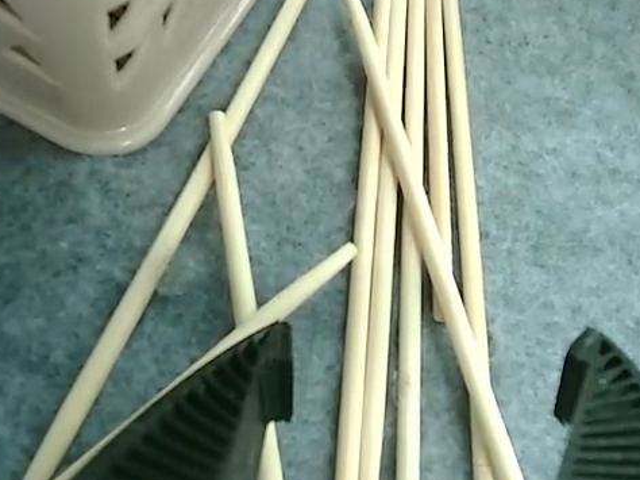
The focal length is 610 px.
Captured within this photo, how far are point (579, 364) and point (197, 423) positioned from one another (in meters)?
0.07

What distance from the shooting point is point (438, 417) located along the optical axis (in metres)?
0.17

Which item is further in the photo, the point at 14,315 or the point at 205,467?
the point at 14,315

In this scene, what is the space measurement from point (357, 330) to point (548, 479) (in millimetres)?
65

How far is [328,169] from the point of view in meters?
0.19

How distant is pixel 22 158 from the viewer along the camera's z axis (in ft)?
0.57

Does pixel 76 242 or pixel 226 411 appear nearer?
pixel 226 411

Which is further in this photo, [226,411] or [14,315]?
[14,315]

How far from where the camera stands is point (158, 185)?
0.578 ft

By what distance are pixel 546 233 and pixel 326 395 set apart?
88mm

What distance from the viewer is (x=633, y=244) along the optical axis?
0.648 feet

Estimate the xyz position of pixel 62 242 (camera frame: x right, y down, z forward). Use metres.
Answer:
(-0.068, 0.001, 0.165)

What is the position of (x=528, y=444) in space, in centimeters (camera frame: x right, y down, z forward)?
(5.7, 5.6, 16.8)

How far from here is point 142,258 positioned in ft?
0.55

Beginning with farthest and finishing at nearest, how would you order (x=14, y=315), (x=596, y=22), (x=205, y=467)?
(x=596, y=22), (x=14, y=315), (x=205, y=467)

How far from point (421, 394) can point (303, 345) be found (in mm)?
36

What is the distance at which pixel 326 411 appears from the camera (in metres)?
0.16

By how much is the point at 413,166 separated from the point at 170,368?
92 mm

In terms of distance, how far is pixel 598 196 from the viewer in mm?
202

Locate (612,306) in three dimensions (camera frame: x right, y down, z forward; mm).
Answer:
(91, 21, 188)

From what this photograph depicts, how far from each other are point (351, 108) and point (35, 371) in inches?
4.65

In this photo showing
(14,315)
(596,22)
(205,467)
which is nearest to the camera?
(205,467)

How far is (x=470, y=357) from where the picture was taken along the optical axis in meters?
0.17
